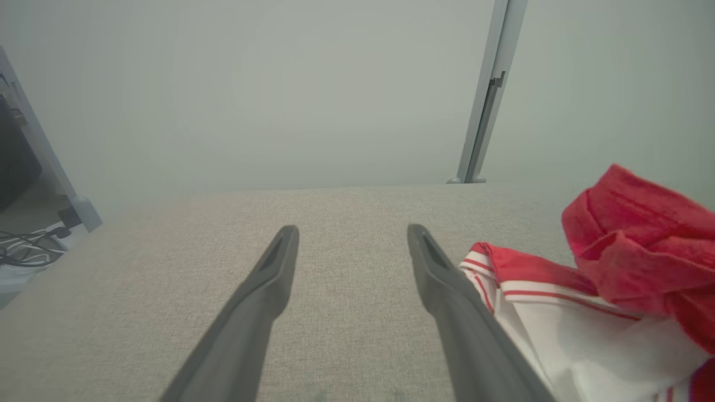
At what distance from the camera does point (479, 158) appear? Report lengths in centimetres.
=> Around 72.7cm.
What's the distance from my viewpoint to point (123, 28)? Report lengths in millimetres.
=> Around 483mm.
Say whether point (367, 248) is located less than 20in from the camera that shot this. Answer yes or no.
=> Yes.
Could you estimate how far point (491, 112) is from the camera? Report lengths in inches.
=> Around 26.1in.
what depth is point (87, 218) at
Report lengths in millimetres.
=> Around 682mm.
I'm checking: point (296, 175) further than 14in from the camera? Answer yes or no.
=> Yes.
